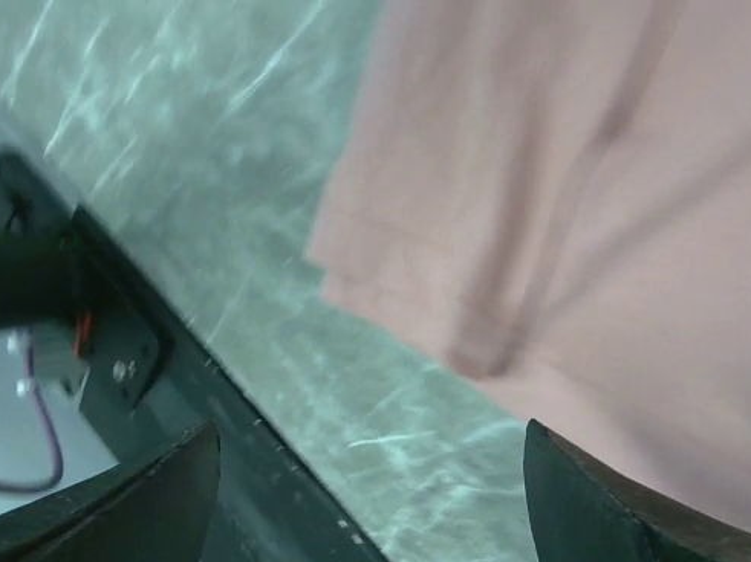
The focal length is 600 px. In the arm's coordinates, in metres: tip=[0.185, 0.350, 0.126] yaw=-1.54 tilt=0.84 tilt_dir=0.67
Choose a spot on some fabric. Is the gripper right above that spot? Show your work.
Fabric: pixel (597, 202)
Where the gripper would land: (537, 356)
Error right in the picture ≈ 0.019 m
Error up in the picture ≈ 0.059 m
Picture right, in the arm's axes = (cos(yaw), sin(yaw)) = (cos(-1.54), sin(-1.54)) = (0.031, -1.000)
Picture up, in the arm's axes = (-sin(yaw), cos(yaw)) = (1.000, 0.031)
Move = error right × picture right + error up × picture up = 0.019 × (0.031, -1.000) + 0.059 × (1.000, 0.031) = (0.060, -0.017) m
New position = tip + move = (0.185, 0.350) + (0.060, -0.017) = (0.245, 0.333) m
Distance to move = √(0.060² + (-0.017)²) = 0.062 m
Lined up (within 0.02 m)? 0.062 ≥ 0.02, so no
